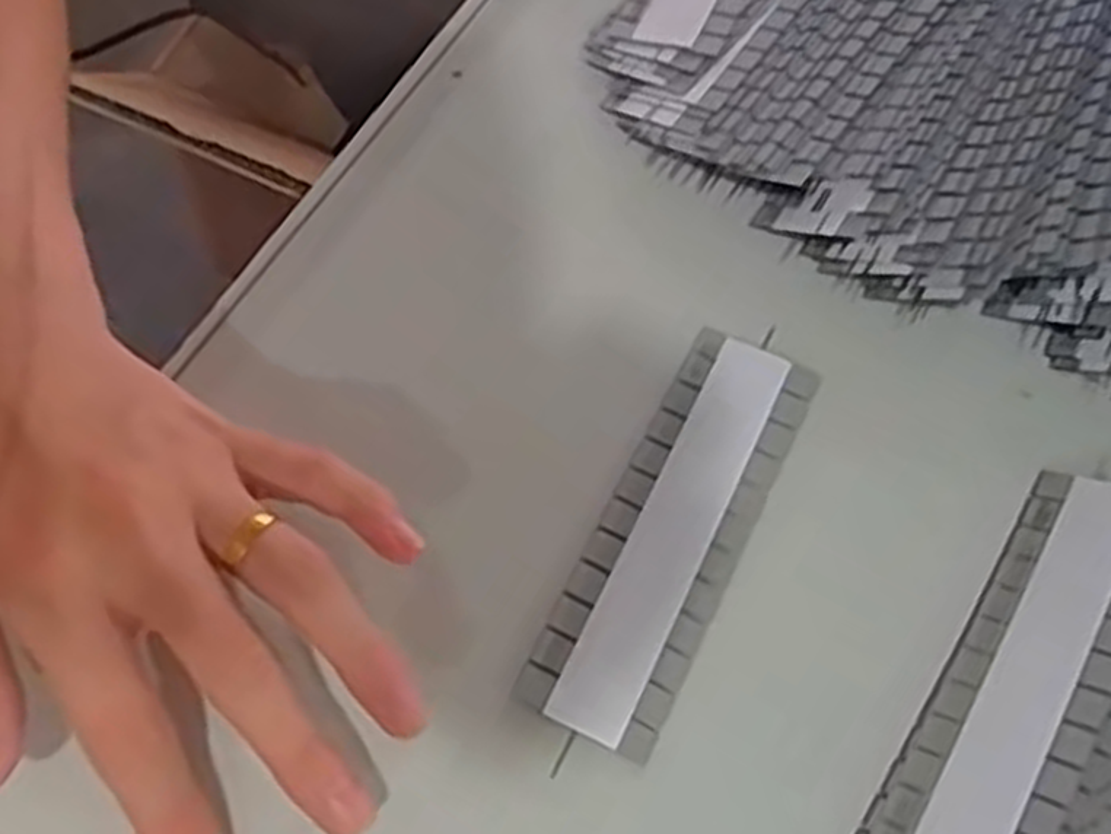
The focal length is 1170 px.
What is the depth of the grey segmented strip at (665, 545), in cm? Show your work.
Edge pixels: (767, 351), (568, 744)
Real span ≈ 12.1 cm
Apparent span = √((767 - 568)² + (744 - 351)²) = 441 px
Depth = focal length × real span / apparent span = 1170 × 12.1 / 441 = 32.1 cm
